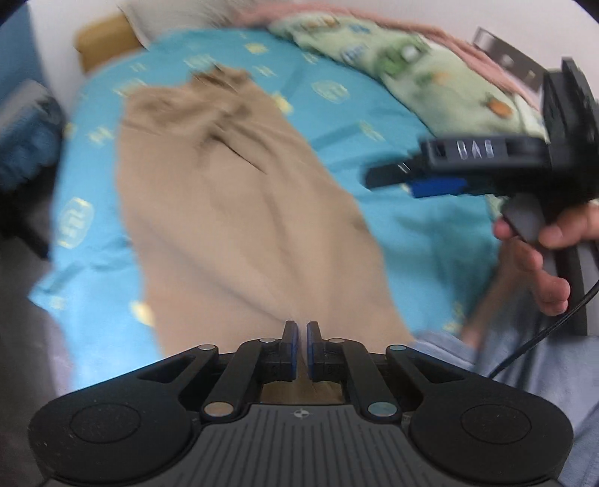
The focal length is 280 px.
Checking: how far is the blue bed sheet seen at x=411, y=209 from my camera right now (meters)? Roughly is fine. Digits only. 0.36
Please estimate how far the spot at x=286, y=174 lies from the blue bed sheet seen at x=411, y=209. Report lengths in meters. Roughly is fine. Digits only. 0.18
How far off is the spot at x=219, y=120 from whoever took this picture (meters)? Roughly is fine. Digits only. 0.39
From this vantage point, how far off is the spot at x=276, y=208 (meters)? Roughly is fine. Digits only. 0.30
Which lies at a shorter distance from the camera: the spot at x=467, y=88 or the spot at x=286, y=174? spot at x=286, y=174
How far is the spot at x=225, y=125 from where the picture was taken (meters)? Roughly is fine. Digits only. 0.39
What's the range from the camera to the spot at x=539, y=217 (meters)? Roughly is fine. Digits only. 0.18
